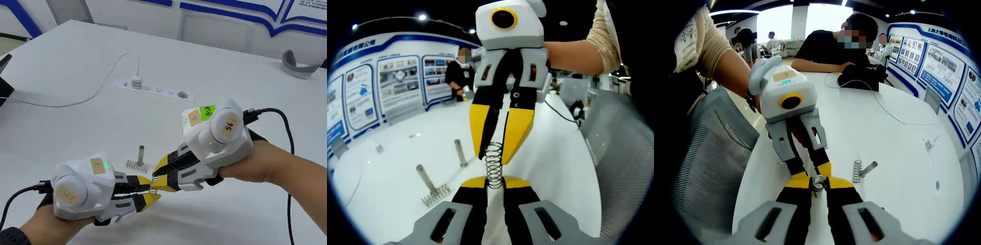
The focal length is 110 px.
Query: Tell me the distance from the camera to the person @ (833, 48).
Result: Approximately 52.6cm.
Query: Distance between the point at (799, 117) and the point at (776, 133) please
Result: Approximately 4.3cm.
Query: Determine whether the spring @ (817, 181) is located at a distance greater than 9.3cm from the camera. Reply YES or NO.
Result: YES.
